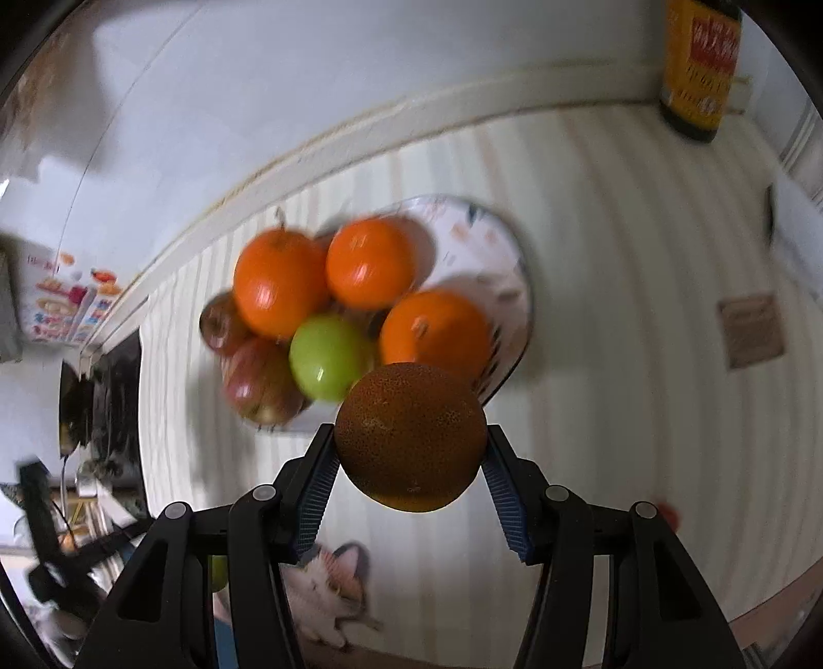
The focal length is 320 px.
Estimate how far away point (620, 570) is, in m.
0.049
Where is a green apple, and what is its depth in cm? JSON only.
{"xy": [329, 354], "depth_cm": 18.7}
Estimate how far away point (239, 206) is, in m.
0.314
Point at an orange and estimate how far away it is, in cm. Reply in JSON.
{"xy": [278, 273], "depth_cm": 19.7}
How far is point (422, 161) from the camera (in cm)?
25.1
